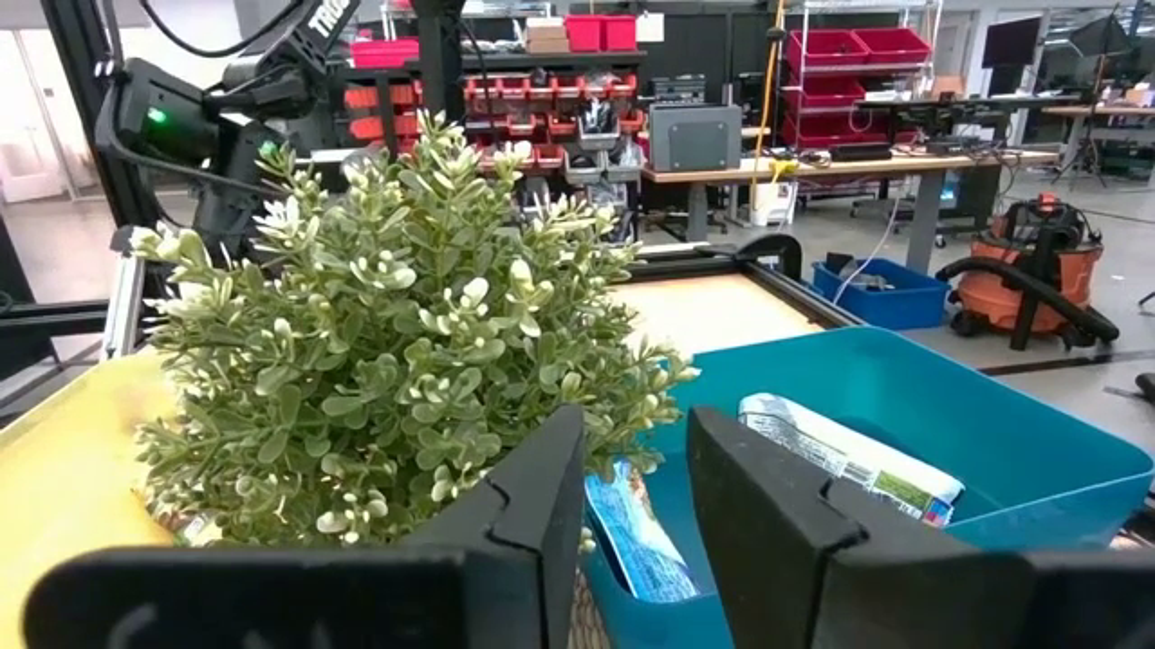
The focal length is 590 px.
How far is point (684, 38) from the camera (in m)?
3.51
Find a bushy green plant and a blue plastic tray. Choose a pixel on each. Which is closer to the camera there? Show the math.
Bushy green plant: at (367, 370), depth ≈ 16.0 cm
Blue plastic tray: at (1056, 478), depth ≈ 29.8 cm
Compare the depths: 16.0 < 29.8
Closer to the camera: bushy green plant
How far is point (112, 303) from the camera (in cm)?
60.6
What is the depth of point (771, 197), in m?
2.80
